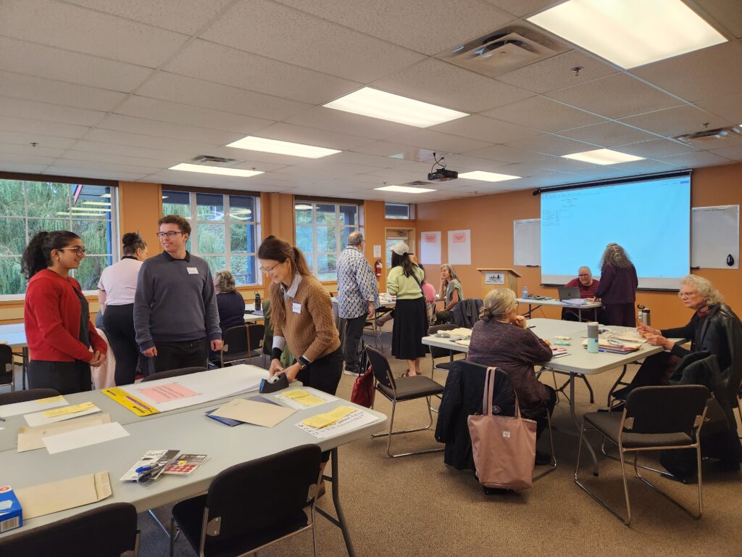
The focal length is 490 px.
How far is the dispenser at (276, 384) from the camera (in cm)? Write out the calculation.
Opposite edges: (259, 388), (288, 379)
Actual size ~ 17.1 cm
Size in the image = sqrt((288 - 259)**2 + (388 - 379)**2) = 30 px
Depth = focal length * actual size / size in the image = 490 * 17.1 / 30 = 279.3 cm
